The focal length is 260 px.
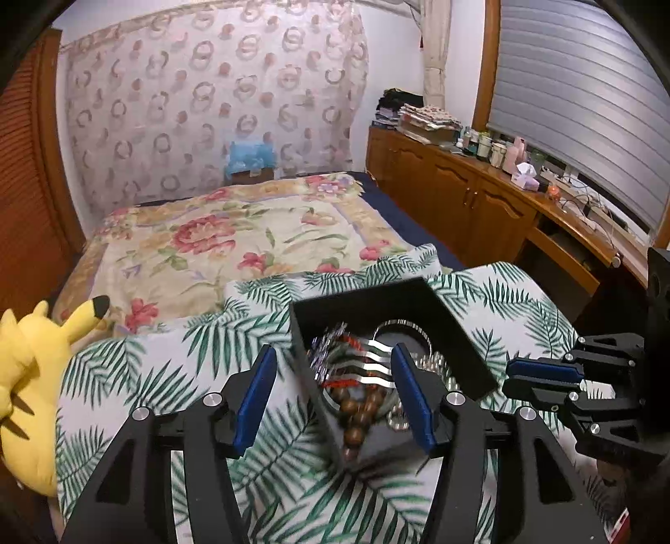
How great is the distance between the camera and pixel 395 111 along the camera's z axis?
159.9cm

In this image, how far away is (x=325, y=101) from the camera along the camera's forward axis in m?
1.575

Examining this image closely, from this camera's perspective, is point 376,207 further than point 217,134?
No

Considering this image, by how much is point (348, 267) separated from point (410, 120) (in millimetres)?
1325

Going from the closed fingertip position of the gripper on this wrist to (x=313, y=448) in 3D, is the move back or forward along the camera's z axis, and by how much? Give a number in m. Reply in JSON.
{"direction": "forward", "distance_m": 0.038}

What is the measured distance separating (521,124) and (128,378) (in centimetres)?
202.9

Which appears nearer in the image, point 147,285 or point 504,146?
point 147,285

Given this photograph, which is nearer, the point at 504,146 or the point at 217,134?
the point at 504,146

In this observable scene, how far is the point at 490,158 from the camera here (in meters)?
1.270

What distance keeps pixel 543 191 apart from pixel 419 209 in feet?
2.818

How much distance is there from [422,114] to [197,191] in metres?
1.685

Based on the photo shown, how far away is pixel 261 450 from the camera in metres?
0.163

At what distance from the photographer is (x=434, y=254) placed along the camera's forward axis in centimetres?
78.9

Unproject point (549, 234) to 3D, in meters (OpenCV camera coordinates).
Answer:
(0.997, -0.234, 0.876)

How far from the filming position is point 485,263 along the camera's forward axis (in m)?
1.234

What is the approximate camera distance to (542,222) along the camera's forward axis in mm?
895

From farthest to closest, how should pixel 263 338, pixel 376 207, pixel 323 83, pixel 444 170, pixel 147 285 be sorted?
pixel 323 83, pixel 444 170, pixel 376 207, pixel 147 285, pixel 263 338

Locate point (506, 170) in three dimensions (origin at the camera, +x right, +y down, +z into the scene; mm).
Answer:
(1000, -667, 1151)

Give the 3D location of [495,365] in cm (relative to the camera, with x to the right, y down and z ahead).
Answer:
(17.2, 8.7, 22.9)

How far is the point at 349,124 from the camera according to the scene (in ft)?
5.793

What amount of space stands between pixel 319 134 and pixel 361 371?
1976mm

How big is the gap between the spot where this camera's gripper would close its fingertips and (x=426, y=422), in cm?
6.9

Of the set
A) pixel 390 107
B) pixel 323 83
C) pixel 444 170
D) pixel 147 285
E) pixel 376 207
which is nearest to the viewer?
pixel 147 285

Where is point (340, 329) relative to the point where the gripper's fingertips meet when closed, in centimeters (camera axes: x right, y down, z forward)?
(0.5, 0.4, 9.3)

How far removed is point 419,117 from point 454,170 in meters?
0.451

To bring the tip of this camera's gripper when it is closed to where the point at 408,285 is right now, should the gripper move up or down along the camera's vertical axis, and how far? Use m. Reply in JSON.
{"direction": "up", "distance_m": 0.034}

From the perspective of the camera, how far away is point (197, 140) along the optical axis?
141.9 centimetres
